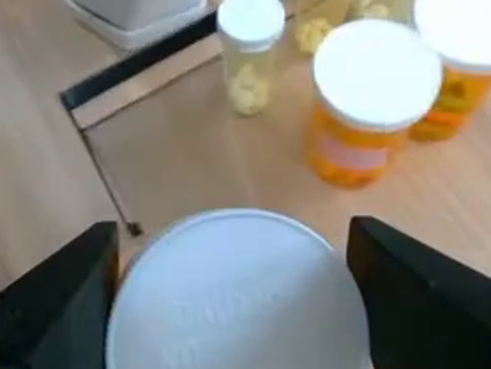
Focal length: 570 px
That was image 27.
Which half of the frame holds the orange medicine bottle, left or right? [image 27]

Right

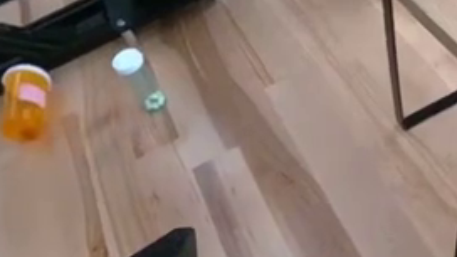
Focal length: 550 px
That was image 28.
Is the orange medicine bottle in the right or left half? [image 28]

Left

